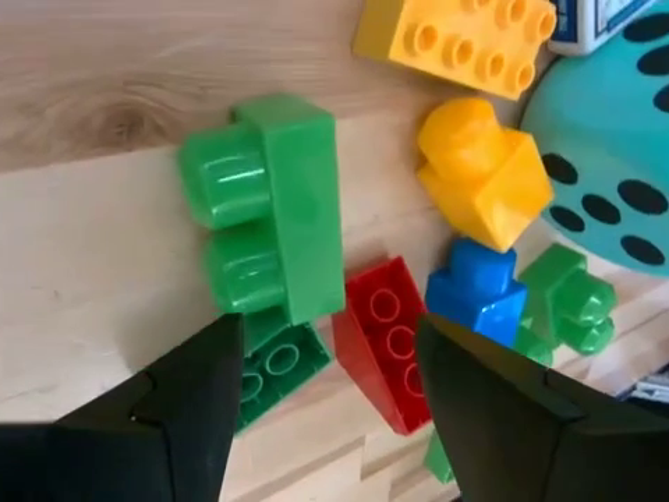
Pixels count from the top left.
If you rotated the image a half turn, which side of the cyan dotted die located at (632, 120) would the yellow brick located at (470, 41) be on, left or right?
right
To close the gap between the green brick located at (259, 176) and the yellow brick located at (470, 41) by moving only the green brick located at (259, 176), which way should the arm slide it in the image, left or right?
right
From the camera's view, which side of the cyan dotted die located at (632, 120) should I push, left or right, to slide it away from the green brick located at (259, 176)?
left
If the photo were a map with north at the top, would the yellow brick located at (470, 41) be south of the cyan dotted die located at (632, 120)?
no
